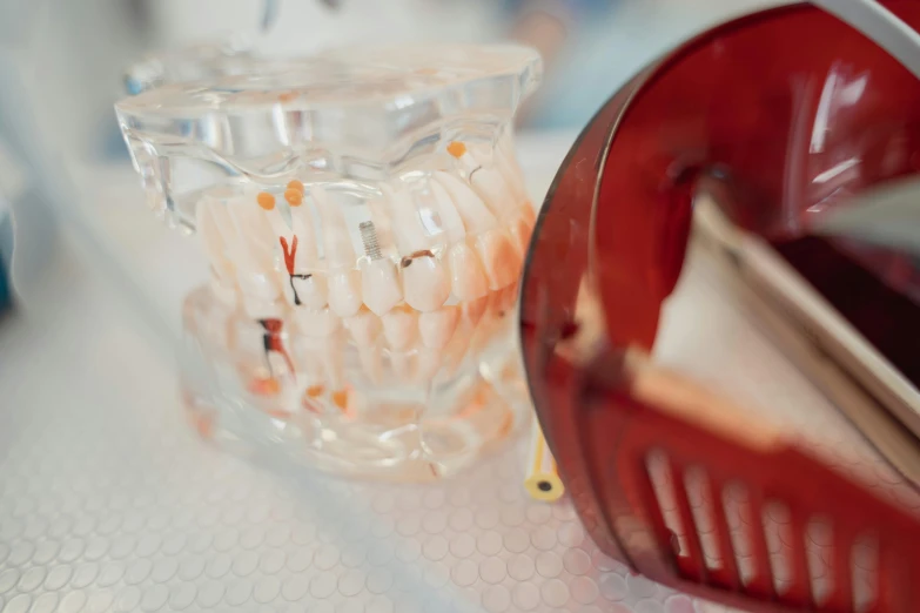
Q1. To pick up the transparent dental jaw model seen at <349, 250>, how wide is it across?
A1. 0.063 metres.

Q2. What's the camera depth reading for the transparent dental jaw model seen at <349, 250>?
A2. 0.167 metres.

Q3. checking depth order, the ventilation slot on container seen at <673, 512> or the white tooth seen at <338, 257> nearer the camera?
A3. The ventilation slot on container.

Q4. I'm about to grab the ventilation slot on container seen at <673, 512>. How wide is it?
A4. 0.004 metres.

